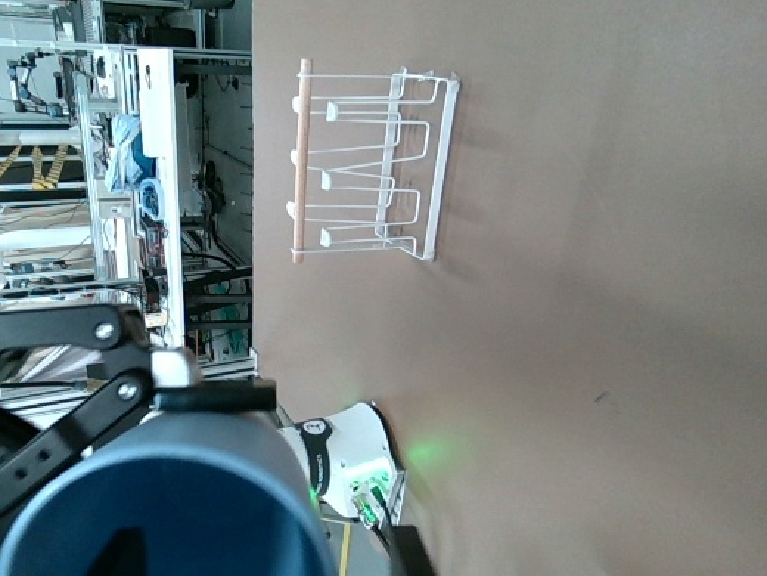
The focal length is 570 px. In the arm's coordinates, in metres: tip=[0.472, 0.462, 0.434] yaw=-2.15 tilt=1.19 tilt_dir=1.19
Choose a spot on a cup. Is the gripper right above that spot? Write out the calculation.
Cup: pixel (168, 575)
Where the gripper would land: (300, 537)
Offset right in the picture ~ -0.021 m
Offset up in the picture ~ -0.017 m
Picture right, in the arm's axes = (cos(yaw), sin(yaw)) = (cos(-2.15), sin(-2.15)) = (-0.547, -0.837)
Picture up, in the arm's axes = (-sin(yaw), cos(yaw)) = (0.837, -0.547)
Move = offset right * picture right + offset up * picture up = -0.021 * (-0.547, -0.837) + (-0.017) * (0.837, -0.547) = (-0.003, 0.027) m
New position = tip + move = (0.472, 0.462) + (-0.003, 0.027) = (0.469, 0.489) m
Distance to move = sqrt((-0.003)**2 + 0.027**2) = 0.027 m
Lined up (within 0.02 m)? 0.027 >= 0.02, so no
